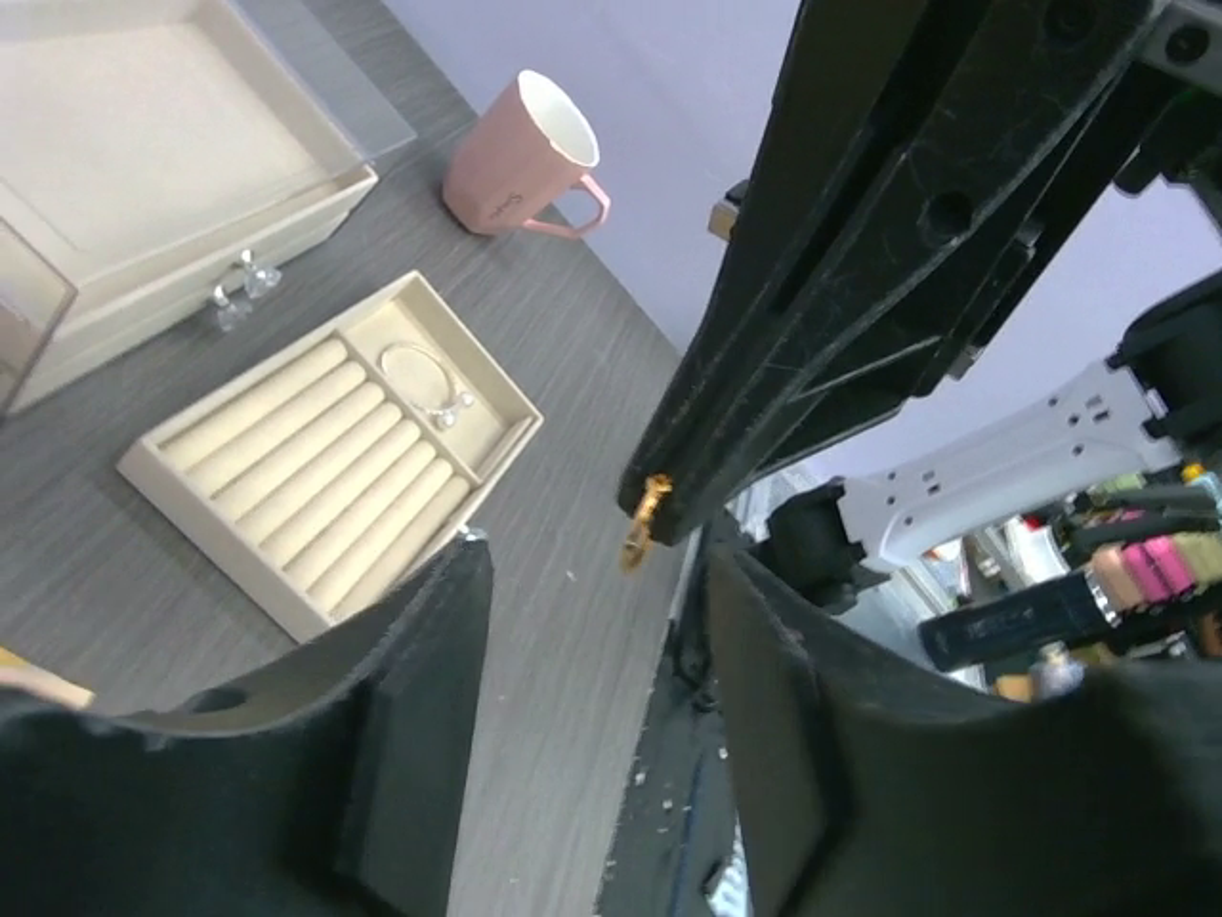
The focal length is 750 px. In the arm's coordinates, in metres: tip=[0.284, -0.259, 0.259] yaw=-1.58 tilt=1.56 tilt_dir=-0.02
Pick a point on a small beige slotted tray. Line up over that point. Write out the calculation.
Small beige slotted tray: at (308, 476)
Where the gripper would land: (161, 798)
Error right in the picture: about 0.012 m
Error up in the picture: about 0.154 m
Picture right, in the arm's axes = (cos(yaw), sin(yaw)) = (cos(-1.58), sin(-1.58)) = (-0.009, -1.000)
Picture up, in the arm's axes = (-sin(yaw), cos(yaw)) = (1.000, -0.009)
Move = error right * picture right + error up * picture up = 0.012 * (-0.009, -1.000) + 0.154 * (1.000, -0.009) = (0.154, -0.013) m
Target = tip + move = (0.284, -0.259) + (0.154, -0.013) = (0.438, -0.272) m
Distance to move = sqrt(0.154^2 + (-0.013)^2) = 0.155 m
Lined up before moving (within 0.02 m)? 0.155 >= 0.02, so no
